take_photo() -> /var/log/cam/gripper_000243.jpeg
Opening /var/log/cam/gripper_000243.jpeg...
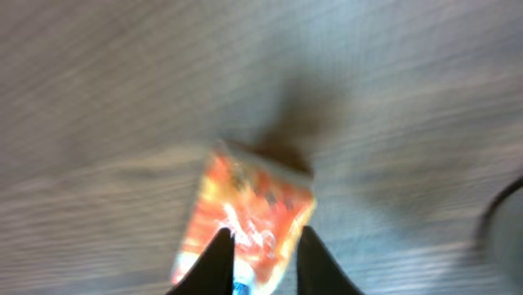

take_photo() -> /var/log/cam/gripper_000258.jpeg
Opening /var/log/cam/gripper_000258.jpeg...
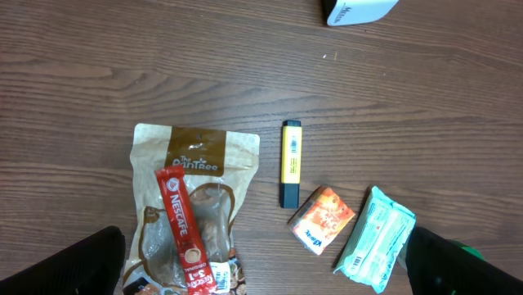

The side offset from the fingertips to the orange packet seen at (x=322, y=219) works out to 3.1 in right.
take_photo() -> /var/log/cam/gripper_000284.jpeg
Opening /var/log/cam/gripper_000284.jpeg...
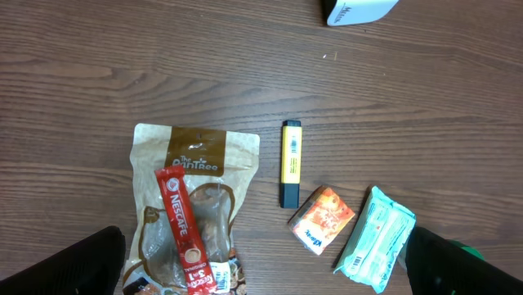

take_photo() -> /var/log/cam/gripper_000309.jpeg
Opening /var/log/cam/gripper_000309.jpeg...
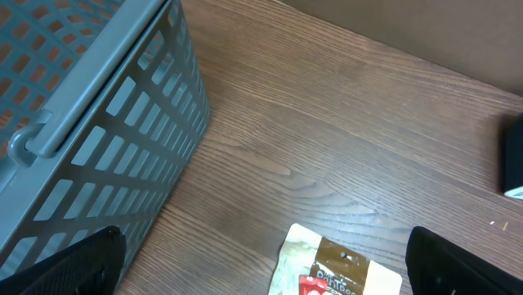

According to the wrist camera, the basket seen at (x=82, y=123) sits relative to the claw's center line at 0.9 in up.
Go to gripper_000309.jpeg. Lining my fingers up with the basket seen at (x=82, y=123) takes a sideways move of 3.8 in left.
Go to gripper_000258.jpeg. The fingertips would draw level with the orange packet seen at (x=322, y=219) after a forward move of 7.8 in.
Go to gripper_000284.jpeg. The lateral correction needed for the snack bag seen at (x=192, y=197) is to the left.
